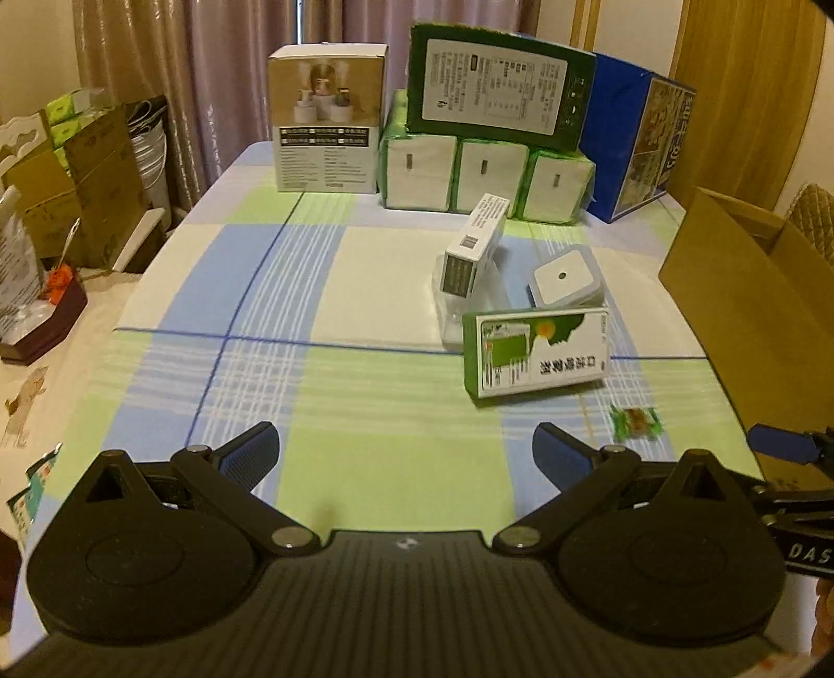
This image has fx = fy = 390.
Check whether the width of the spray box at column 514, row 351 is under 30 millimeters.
nope
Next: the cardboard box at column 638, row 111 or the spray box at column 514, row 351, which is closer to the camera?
the spray box
